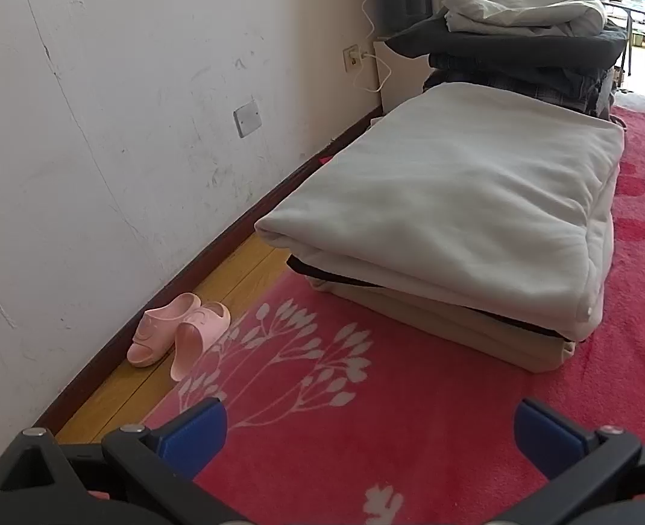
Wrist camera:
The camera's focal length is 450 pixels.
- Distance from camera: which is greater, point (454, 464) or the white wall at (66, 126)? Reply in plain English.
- Looking at point (454, 464) and the white wall at (66, 126), the one further back is the white wall at (66, 126).
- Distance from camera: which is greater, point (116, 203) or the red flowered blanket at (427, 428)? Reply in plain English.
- Looking at point (116, 203) and the red flowered blanket at (427, 428), the one further back is point (116, 203).
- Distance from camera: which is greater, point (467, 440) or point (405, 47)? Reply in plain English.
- Looking at point (467, 440) and point (405, 47), the one further back is point (405, 47).
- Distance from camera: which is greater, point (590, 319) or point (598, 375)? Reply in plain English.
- Looking at point (590, 319) and point (598, 375), the one further back is point (598, 375).
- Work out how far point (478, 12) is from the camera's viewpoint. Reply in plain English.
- From the viewpoint of this photo, point (478, 12) is 54.4 centimeters away.
